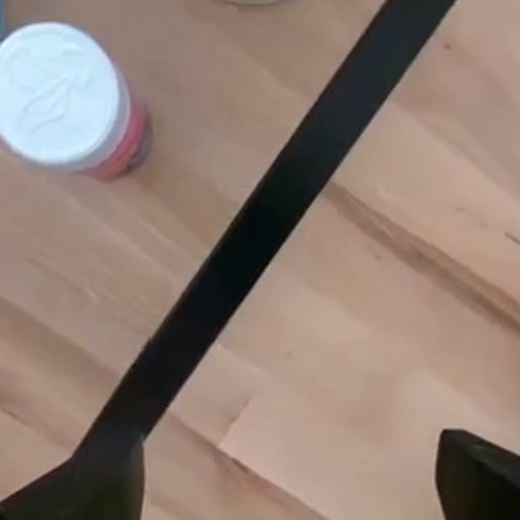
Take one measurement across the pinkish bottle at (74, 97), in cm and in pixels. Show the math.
Real span ≈ 3.8 cm
Edge pixels: (17, 155), (112, 60)
Apparent span = √((112 − 17)² + (155 − 60)²) = 134 px
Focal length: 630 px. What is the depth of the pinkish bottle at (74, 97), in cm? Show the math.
Depth = focal length × real span ÷ apparent span = 630 × 3.8 ÷ 134 = 17.9 cm
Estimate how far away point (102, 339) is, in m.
0.316
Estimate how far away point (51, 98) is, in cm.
17.7
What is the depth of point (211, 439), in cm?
32.7
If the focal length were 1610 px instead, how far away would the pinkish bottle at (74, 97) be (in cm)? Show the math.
Depth = focal length × real span ÷ apparent span = 1610 × 3.8 ÷ 134 = 45.7 cm
